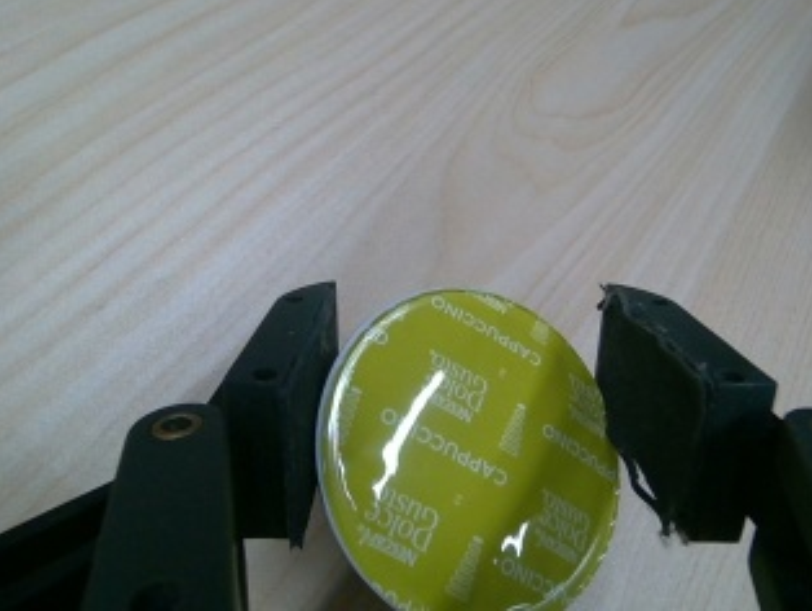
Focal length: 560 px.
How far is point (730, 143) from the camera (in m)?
0.198
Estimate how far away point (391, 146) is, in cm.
16.4
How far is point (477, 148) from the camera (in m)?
0.171
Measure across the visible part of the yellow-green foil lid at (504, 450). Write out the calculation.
True span ≈ 4.3 cm
Opposite edges: (319, 450), (614, 450)
Apparent span = 614 − 319 = 295 px
